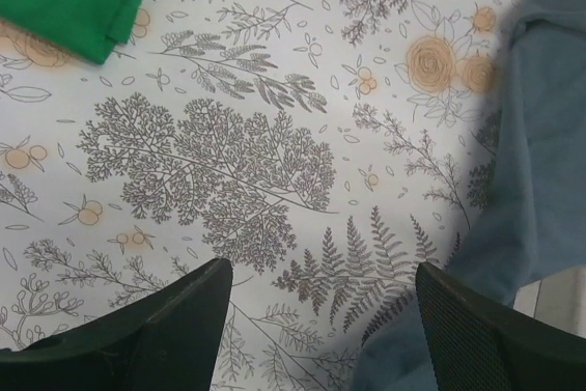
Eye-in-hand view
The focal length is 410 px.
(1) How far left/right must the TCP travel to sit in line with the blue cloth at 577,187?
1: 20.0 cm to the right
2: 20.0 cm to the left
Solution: 1
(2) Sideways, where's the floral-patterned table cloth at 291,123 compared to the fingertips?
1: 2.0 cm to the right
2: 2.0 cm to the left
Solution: 2
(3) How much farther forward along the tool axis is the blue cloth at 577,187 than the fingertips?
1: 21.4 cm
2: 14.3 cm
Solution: 2
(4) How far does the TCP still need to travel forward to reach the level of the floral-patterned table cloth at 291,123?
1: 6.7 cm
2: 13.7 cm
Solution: 2
